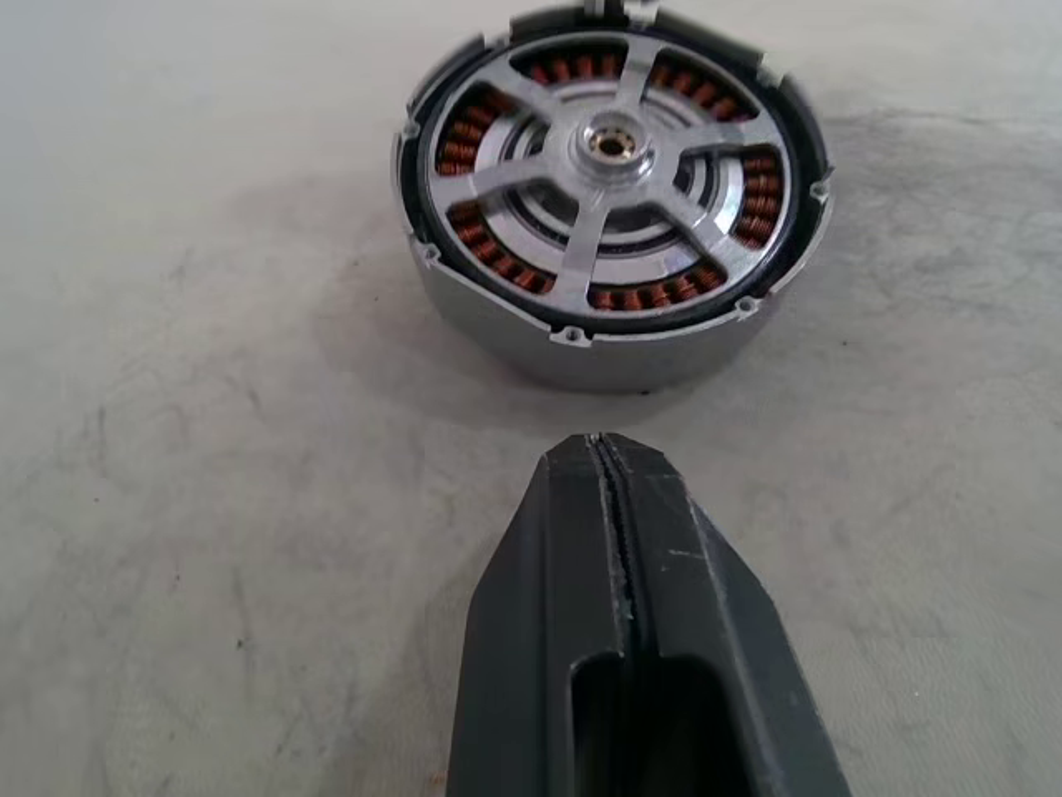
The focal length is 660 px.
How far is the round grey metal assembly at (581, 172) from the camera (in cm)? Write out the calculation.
Real span ≈ 8.3 cm
Edge pixels: (432, 73), (776, 302)
Apparent span = √((776 − 432)² + (302 − 73)²) = 413 px
Depth = focal length × real span / apparent span = 660 × 8.3 / 413 = 13.3 cm
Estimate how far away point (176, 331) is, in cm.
15.2
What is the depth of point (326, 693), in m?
0.092
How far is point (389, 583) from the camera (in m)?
0.104
